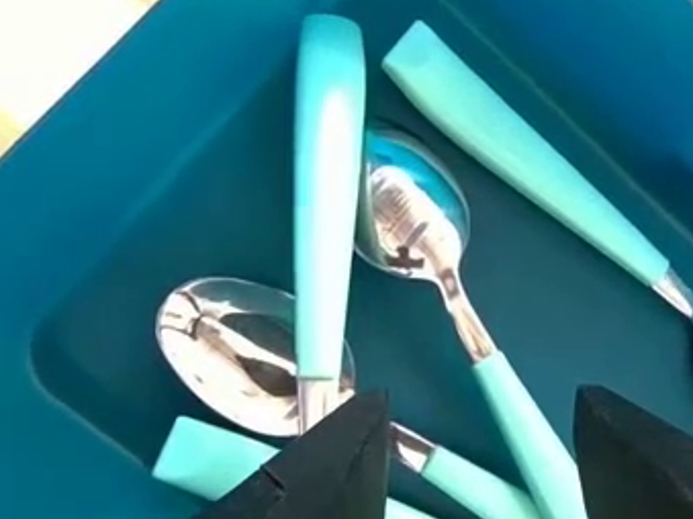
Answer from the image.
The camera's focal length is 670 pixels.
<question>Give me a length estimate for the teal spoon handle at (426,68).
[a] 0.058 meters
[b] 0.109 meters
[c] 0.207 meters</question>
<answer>b</answer>
